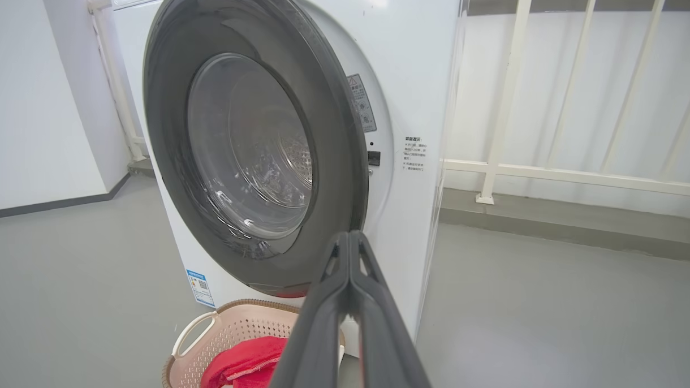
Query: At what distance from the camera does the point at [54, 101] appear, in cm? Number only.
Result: 142.9
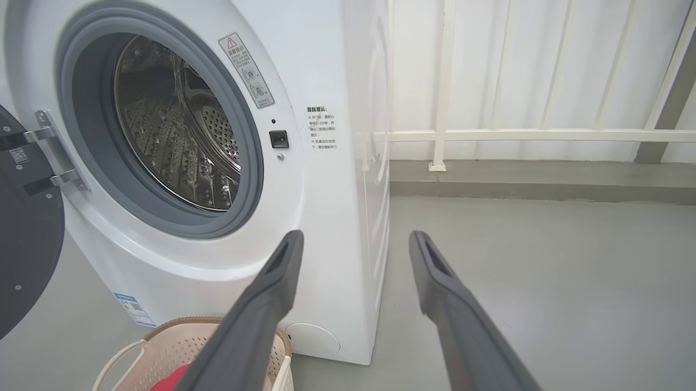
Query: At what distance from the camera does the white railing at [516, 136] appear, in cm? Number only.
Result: 112.5
